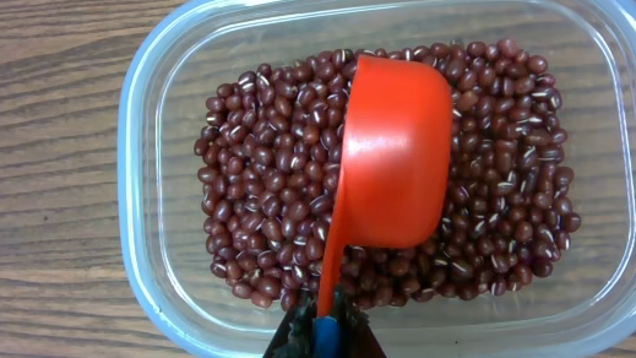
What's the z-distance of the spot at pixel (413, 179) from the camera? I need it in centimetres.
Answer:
I'd say 10.2 centimetres.
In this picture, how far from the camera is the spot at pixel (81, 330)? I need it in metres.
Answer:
About 0.203 metres.
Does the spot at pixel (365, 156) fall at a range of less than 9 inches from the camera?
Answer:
yes
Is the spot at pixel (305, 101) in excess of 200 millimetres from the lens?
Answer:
no
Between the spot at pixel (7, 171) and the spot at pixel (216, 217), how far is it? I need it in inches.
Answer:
Approximately 5.7 inches.
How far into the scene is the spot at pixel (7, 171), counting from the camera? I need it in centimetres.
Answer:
I'd say 21.5 centimetres.
